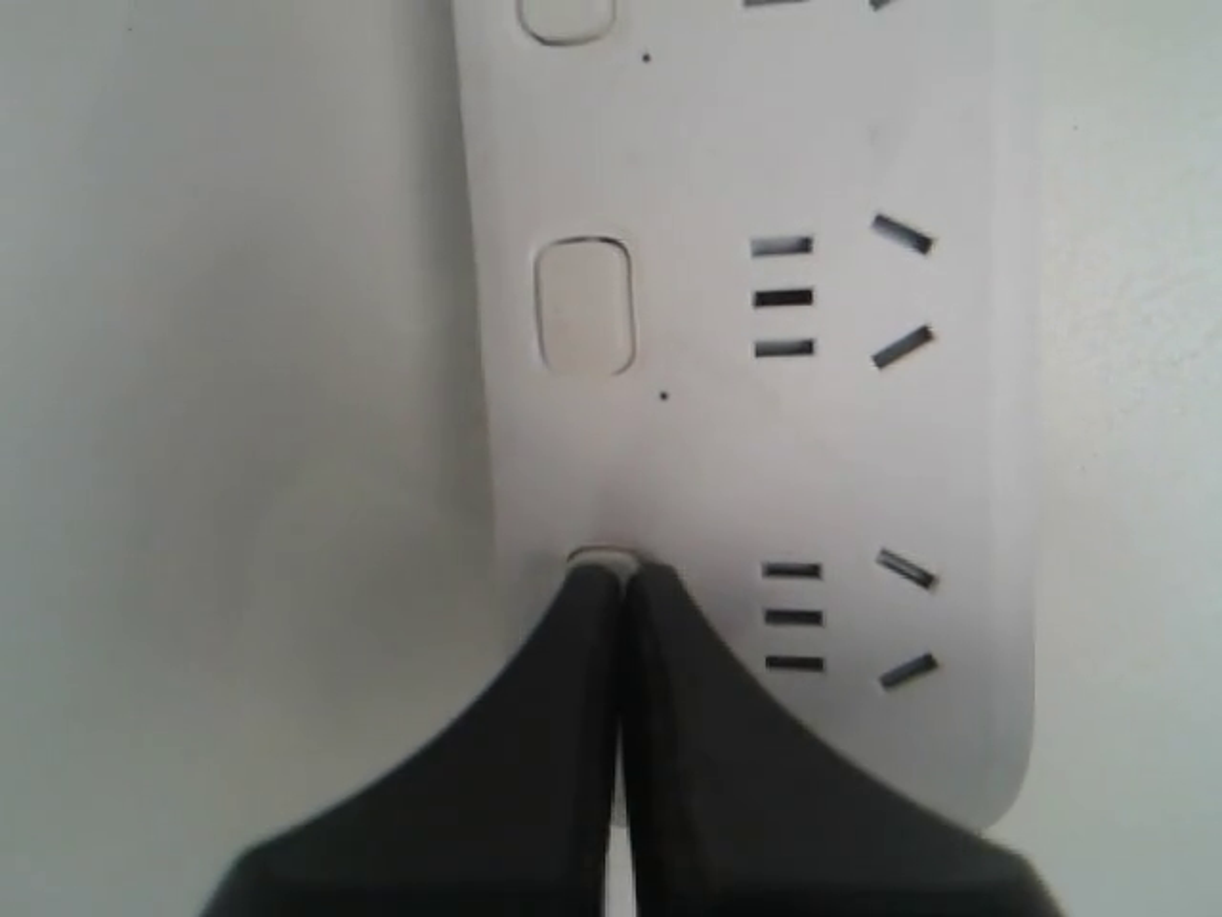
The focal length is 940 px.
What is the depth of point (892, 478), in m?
0.118
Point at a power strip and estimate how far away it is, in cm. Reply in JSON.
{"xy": [753, 209], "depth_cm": 11.6}
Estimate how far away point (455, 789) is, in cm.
6.8
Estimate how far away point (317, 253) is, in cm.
15.9
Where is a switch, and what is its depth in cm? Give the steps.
Location: (583, 276)
Endpoints: (586, 239), (586, 375)
Size in the image = 375 − 239 = 136 px
Real size ≈ 1.7 cm
Depth = focal length × real size / size in the image = 940 × 1.7 / 136 = 11.8 cm
